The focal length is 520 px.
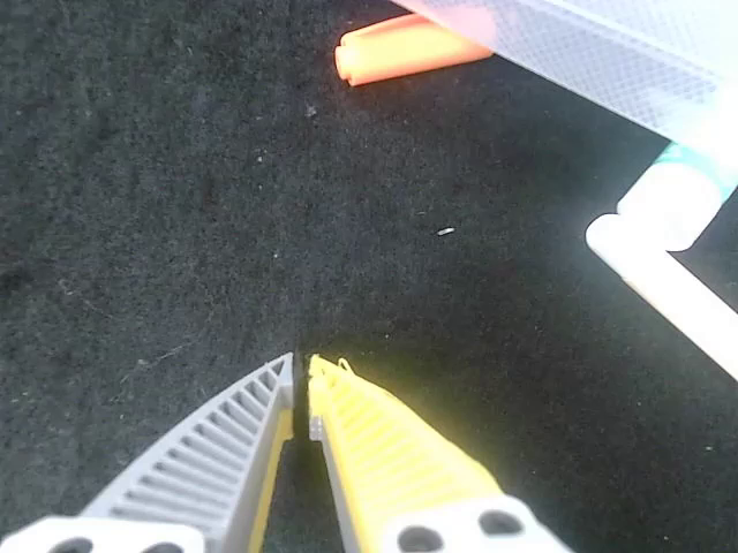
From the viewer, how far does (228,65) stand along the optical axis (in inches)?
5.72

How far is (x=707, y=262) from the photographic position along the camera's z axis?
0.143m

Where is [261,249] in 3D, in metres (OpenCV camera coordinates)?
(-0.026, -0.005, 0.141)

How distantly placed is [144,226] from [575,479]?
133 millimetres

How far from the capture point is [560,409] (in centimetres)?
14.0

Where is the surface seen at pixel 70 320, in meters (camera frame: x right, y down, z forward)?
(-0.075, 0.013, 0.138)

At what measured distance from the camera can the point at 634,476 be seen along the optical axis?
5.43 inches

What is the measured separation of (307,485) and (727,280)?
0.125m

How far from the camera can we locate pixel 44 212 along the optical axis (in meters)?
0.140

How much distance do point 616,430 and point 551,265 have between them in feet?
0.154

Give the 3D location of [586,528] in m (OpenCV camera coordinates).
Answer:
(0.060, 0.068, 0.138)

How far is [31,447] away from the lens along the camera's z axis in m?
0.136

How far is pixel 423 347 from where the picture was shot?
14.0 cm

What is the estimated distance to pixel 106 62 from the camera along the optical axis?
0.474ft

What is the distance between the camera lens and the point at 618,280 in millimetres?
143

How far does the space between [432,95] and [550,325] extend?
71 mm
